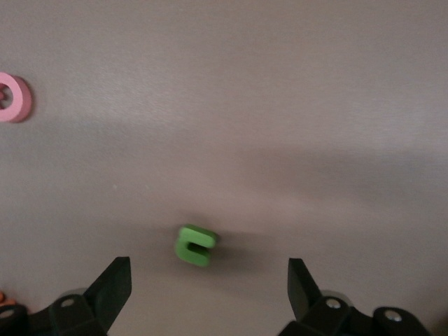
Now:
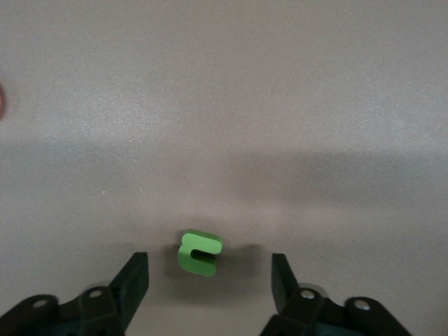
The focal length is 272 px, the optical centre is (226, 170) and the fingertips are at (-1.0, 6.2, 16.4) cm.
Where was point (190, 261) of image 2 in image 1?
[185, 251]
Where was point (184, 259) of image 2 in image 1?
[180, 248]
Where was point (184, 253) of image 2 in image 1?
[181, 243]
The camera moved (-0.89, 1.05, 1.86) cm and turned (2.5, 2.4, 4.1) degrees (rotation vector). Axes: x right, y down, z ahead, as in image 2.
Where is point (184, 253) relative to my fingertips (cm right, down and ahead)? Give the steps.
In image 1: (181, 243)
Lens distortion: small, but there's too little parallax to triangulate reliably
Depth ≈ 16.1 cm
Right of the camera = (x − centre x) × depth / focal length = (184 − 226) × 16.1 / 272 = -2.5 cm
Down from the camera = (y − centre y) × depth / focal length = (253 − 170) × 16.1 / 272 = 4.9 cm
Offset = (right, down, depth) − fingertips = (-2.5, 4.9, 16.1) − (-1.0, 6.2, 16.4) = (-1.5, -1.3, -0.3) cm
If I closed now, would that point be between the fingertips? maybe
